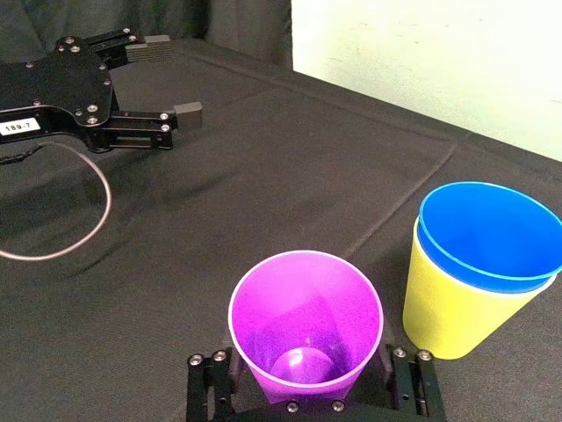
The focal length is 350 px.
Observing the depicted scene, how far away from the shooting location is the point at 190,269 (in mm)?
264

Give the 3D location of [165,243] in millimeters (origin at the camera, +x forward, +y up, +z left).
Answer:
(285, -22, 98)

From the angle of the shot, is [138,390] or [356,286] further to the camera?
[138,390]

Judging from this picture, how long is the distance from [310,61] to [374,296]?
0.829m

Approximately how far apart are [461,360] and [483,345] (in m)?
0.019

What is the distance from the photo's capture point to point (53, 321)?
235 mm

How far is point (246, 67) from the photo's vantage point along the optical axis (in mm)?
563

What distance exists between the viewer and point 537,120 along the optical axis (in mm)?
566

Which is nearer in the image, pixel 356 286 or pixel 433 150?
pixel 356 286

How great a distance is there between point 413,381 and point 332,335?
5.6cm

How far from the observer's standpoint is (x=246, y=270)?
0.262 metres

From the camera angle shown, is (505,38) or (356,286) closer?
(356,286)

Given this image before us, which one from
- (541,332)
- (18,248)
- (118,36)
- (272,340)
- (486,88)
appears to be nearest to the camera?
(272,340)

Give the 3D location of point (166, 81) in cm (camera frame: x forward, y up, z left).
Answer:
(53.2, 20.9, 18.3)

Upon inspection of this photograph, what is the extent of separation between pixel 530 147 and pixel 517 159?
1.038ft

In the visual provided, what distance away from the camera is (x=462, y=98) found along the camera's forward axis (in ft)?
2.093

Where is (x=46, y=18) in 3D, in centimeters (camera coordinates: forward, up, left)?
(54.8, 31.5, 38.0)

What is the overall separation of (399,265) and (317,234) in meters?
0.069

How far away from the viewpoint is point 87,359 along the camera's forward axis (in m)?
0.215

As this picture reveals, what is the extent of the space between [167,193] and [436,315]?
25.7 cm

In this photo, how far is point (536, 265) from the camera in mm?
164

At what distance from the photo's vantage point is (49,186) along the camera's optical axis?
34.6 centimetres

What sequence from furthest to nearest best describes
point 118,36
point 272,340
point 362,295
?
point 118,36
point 272,340
point 362,295
